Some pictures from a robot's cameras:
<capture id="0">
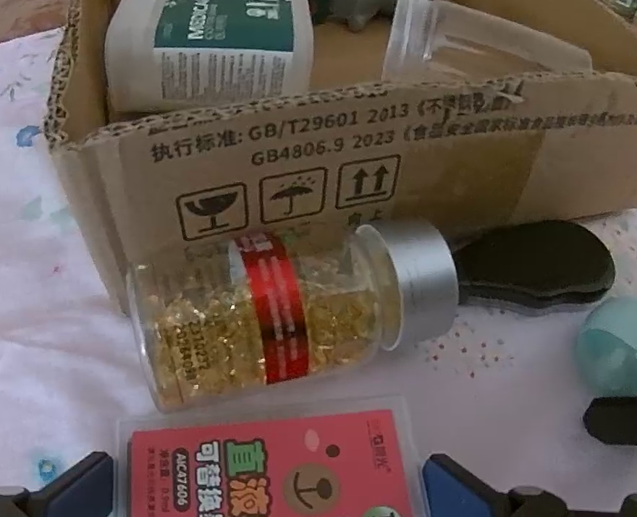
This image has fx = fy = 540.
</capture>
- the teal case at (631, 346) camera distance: 6.4 inches.
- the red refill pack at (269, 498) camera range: 5.2 inches.
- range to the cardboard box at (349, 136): 5.8 inches.
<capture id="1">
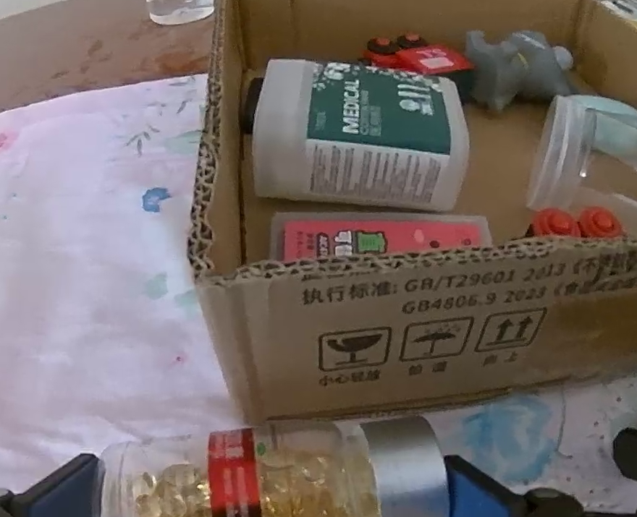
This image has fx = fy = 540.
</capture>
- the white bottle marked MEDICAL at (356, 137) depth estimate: 7.7 inches.
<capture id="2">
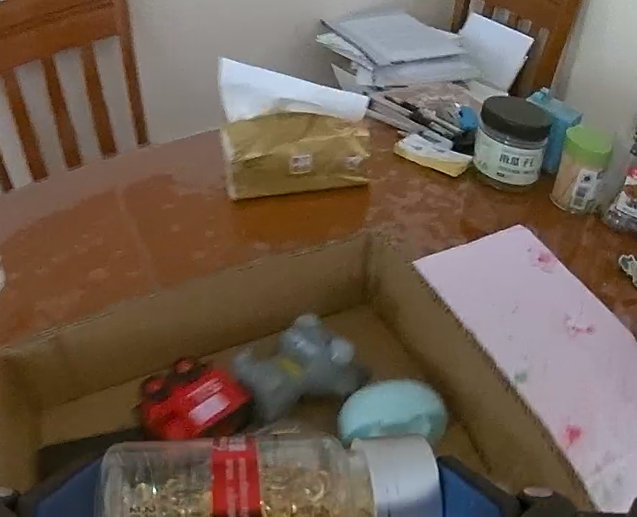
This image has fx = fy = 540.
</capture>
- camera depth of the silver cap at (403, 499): 4.8 inches.
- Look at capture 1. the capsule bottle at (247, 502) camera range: 4.5 inches.
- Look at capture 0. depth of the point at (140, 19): 7.7 inches.
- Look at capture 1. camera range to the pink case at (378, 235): 8.0 inches.
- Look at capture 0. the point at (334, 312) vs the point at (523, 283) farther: The point at (523, 283).
